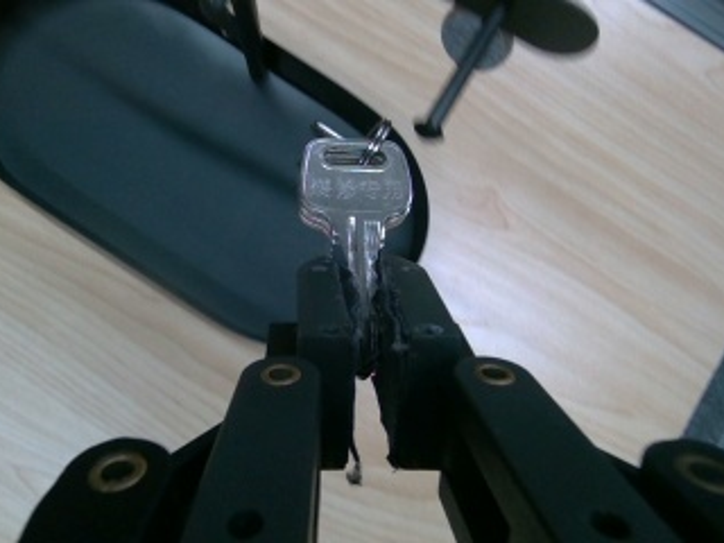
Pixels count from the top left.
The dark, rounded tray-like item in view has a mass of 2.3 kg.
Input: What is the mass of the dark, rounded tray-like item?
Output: 2.3 kg
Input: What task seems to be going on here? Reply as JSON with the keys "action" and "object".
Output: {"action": "gripping", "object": "key"}
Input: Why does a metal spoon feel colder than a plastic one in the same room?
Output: Metal conducts heat away from your hand faster than plastic does.
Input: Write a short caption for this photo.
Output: Black gripper holding a silver key
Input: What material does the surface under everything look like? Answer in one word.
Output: Wood
Input: I want to know how far the key at pixel (x=354, y=197) is from the camera. Give it in inches.
Output: 4.7 inches
